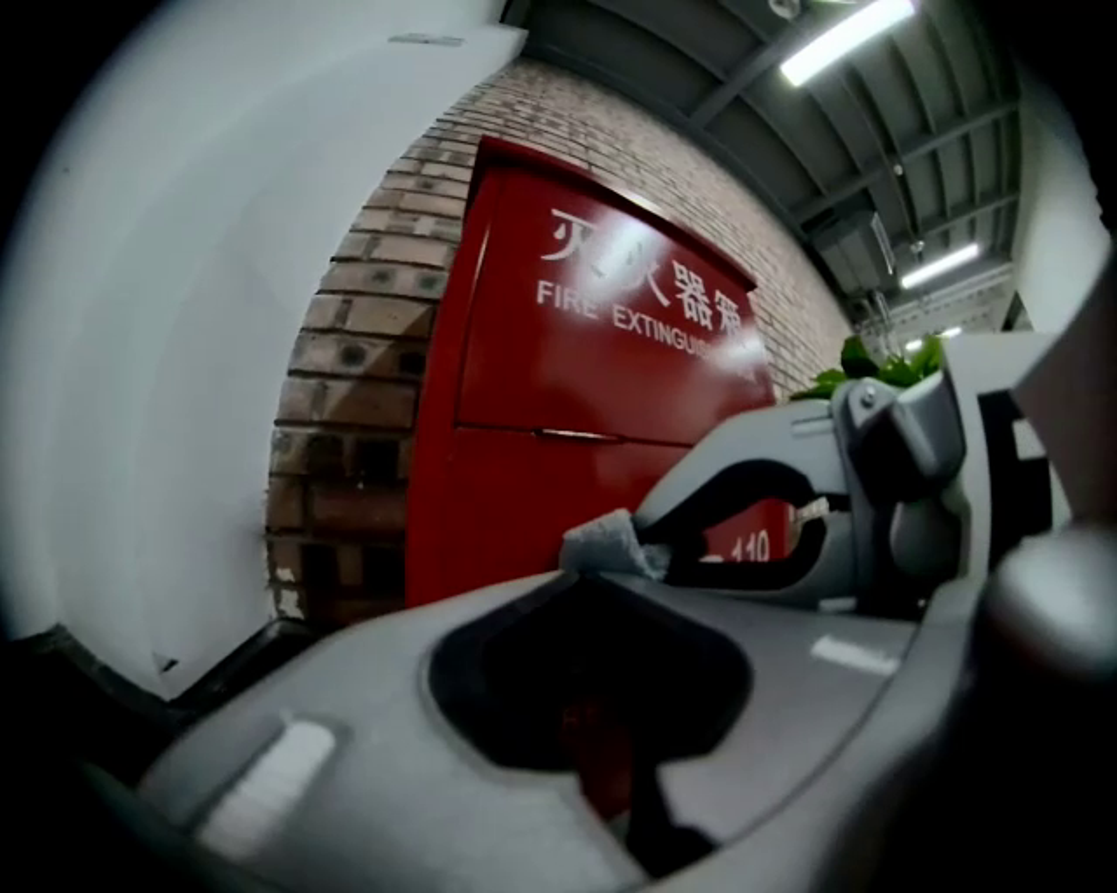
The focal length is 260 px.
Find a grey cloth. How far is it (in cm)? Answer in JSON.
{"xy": [606, 539], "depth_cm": 10.2}
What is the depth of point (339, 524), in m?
0.23
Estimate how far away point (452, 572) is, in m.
0.10
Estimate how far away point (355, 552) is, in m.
0.23
